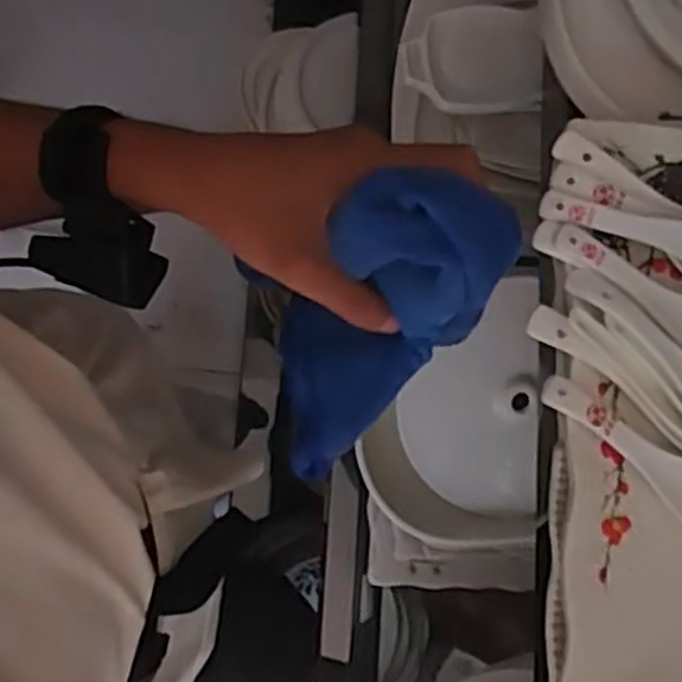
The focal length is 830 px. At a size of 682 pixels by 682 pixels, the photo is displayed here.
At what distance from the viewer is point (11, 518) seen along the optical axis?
33.0 centimetres

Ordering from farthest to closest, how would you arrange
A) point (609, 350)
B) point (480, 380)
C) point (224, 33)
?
1. point (224, 33)
2. point (480, 380)
3. point (609, 350)

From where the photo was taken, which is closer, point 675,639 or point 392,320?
point 392,320

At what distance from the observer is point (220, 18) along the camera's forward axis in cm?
167.3

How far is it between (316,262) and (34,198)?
0.537ft

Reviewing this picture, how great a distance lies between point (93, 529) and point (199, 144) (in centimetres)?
18.4

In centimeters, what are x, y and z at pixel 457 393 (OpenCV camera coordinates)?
(9.5, 4.2, 71.2)

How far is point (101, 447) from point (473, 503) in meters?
0.40

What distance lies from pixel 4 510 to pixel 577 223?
0.31 metres

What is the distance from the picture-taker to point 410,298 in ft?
1.10

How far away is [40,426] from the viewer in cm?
35.8

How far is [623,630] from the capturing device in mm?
441

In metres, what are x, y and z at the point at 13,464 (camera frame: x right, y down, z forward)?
(-0.134, 0.050, 0.335)

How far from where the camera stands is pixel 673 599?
1.465 ft

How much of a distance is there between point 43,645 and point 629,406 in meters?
0.31

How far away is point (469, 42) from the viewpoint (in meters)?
0.77

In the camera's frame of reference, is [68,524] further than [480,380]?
No

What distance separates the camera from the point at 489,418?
72.4cm

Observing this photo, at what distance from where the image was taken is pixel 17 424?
1.126 feet

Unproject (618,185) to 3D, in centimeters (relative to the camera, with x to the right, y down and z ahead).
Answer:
(14.5, -8.2, 44.9)

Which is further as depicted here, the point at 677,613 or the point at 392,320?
the point at 677,613

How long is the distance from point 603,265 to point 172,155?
226 millimetres

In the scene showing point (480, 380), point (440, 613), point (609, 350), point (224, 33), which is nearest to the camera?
point (609, 350)
